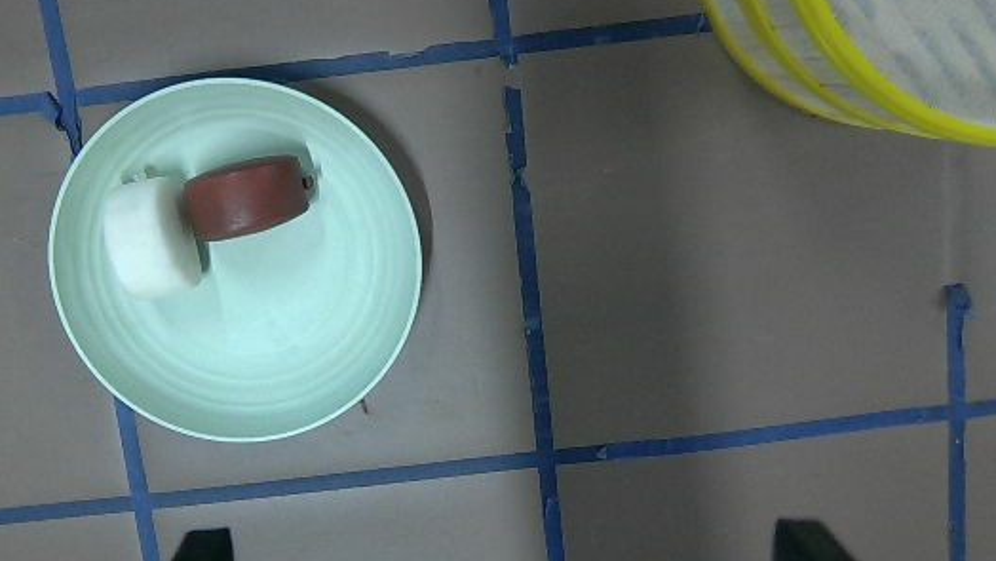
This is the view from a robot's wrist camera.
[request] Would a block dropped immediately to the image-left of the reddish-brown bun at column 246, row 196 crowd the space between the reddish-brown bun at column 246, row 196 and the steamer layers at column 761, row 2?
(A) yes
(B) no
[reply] B
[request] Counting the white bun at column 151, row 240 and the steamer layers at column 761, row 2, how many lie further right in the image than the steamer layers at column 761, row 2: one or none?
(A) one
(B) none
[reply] B
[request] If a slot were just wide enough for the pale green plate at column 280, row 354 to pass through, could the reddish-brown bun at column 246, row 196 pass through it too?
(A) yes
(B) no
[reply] A
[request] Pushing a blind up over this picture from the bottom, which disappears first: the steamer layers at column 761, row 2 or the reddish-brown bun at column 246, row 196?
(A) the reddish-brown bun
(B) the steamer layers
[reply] A
